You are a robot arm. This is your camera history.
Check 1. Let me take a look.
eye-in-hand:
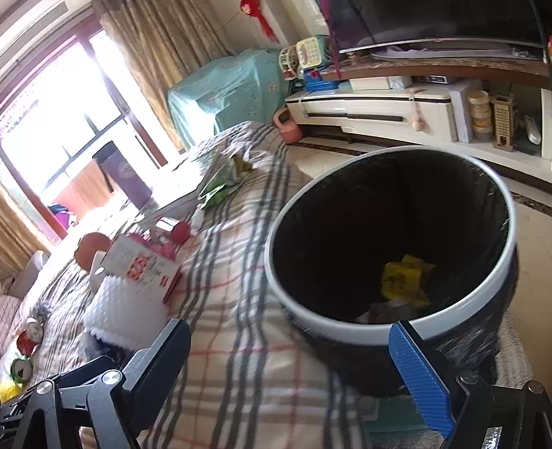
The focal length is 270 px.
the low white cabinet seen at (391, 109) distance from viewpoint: 1045 mm.
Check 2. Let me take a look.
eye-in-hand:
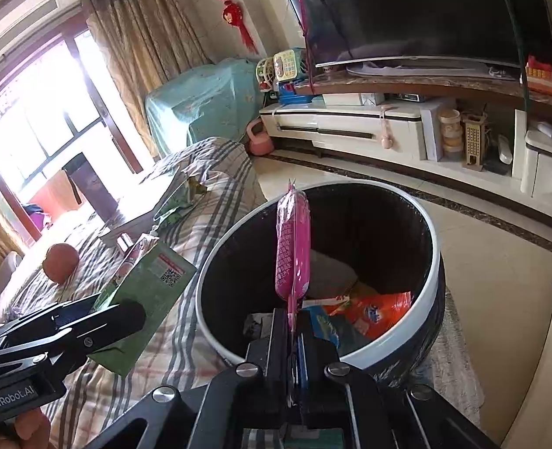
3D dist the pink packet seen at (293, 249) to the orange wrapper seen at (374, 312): 112 mm.
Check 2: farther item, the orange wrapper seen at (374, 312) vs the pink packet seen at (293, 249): The orange wrapper.
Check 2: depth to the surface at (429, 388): 60 mm.
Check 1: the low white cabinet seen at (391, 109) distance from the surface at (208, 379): 1211 mm.
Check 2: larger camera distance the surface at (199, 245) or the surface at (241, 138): The surface at (241, 138).
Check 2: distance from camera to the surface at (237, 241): 279 mm.
